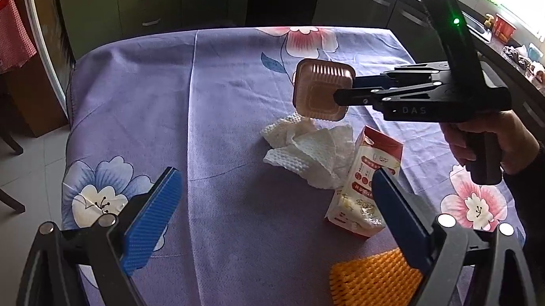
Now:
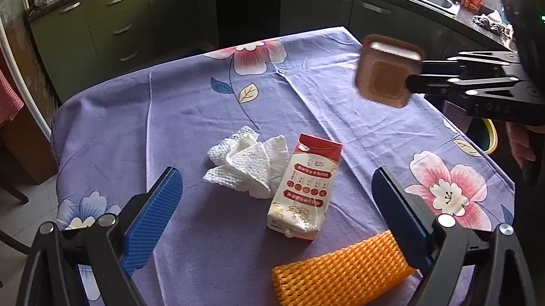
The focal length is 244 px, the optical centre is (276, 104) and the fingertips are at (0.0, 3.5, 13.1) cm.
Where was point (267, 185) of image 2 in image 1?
[333, 175]
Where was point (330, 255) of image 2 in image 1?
[388, 254]
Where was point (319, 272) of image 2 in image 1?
[380, 271]
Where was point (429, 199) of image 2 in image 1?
[464, 210]
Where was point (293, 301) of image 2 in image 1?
[356, 300]
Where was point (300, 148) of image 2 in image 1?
[366, 140]
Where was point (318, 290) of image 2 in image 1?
[380, 289]
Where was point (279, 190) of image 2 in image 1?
[348, 182]
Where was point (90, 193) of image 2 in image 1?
[111, 157]
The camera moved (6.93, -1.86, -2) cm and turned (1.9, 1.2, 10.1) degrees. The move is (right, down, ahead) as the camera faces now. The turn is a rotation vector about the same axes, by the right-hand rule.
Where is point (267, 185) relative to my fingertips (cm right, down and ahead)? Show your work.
Match in image 1: (333, 175)
Lens distortion: small
Corrected for the turn = (333, 175) rotated by (-1.9, -1.2, -10.1) degrees = (340, 173)
Disparity in x = 340 - 267 = 73 px
Pixels from centre = 340 - 276 = 64 px
Depth = (focal length * move right - pixels from centre * move ahead) / disparity = (244 * 6.93 - 64 * (-2)) / 73 = (1690.92 - (-128)) / 73 = 1818.92 / 73 = 24.9 cm
Right of the camera ≈ -0.9 cm
Down from the camera ≈ 8.6 cm
Offset = (right, down, depth) - fingertips = (-0.9, 8.6, 24.9) - (0.0, 3.5, 13.1) = (-0.9, 5.1, 11.8) cm
Between the fingers? no
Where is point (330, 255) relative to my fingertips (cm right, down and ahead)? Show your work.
Match in image 1: (388, 254)
Lens distortion: too large to triangulate
Depth ≈ 18.8 cm
Right of the camera ≈ 4.9 cm
Down from the camera ≈ 13.9 cm
Offset = (right, down, depth) - fingertips = (4.9, 13.9, 18.8) - (0.0, 3.5, 13.1) = (4.9, 10.4, 5.7) cm
Between the fingers? no
